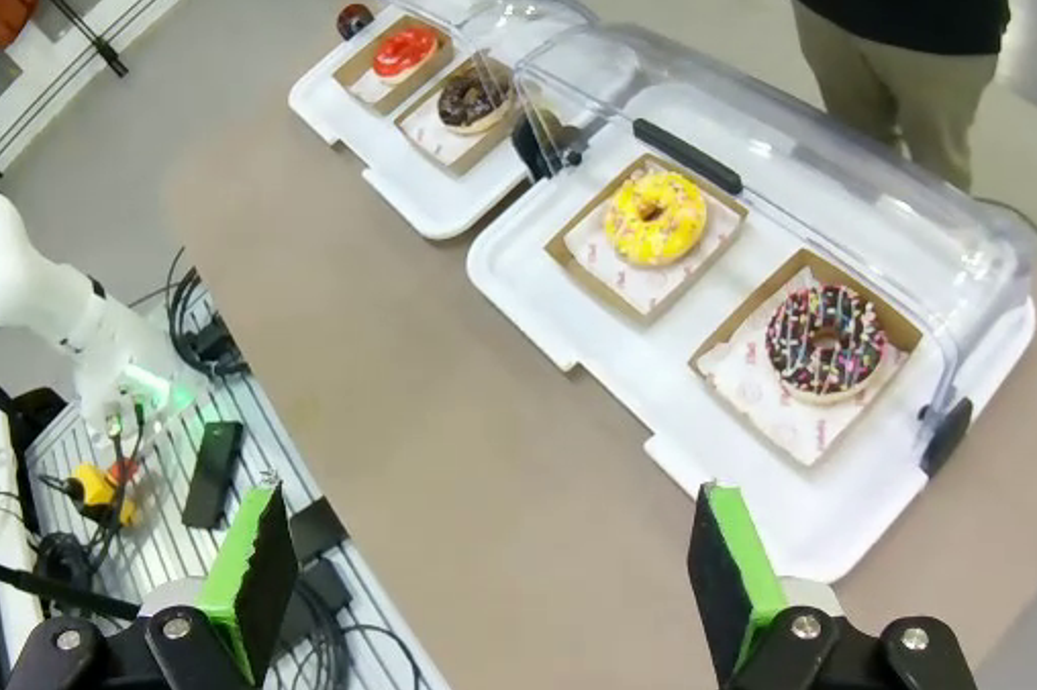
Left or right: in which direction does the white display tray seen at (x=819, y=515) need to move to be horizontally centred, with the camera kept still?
Left
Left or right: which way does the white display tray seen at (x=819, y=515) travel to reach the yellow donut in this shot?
Left
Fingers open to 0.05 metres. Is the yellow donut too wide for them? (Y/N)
Y
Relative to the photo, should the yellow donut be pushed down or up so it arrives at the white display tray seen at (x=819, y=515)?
Down
